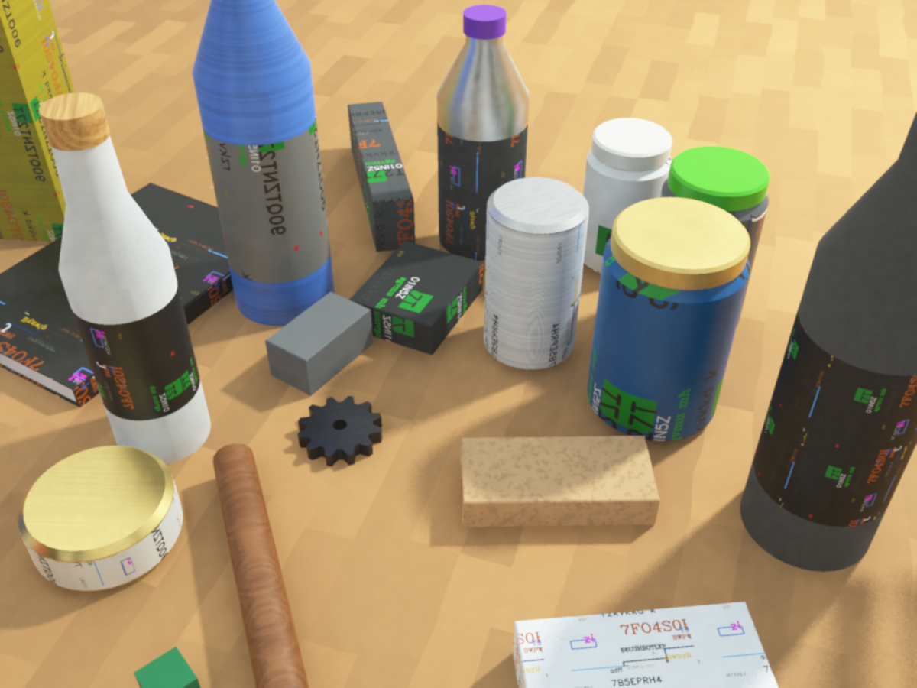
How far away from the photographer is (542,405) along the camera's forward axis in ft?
2.084

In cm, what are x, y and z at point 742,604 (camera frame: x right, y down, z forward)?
(14.6, 13.4, 48.1)

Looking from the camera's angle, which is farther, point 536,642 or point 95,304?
point 95,304

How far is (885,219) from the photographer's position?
16.16 inches

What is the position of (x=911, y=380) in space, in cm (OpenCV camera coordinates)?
(21.1, 1.7, 43.7)

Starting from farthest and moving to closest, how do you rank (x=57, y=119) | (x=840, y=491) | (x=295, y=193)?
(x=295, y=193) > (x=840, y=491) > (x=57, y=119)

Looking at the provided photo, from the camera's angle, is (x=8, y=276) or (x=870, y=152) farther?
(x=870, y=152)

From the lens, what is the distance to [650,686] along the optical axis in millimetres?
446

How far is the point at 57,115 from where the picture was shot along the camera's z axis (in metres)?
0.459

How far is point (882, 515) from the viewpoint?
0.516m

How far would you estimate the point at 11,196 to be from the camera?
75.9 cm

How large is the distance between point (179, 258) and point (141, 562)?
29.3cm

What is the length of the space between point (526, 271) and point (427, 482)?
0.148m

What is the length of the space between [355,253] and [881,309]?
0.453 metres

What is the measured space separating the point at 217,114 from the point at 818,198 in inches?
21.09

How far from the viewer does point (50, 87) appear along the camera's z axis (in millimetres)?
734

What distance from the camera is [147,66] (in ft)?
3.450
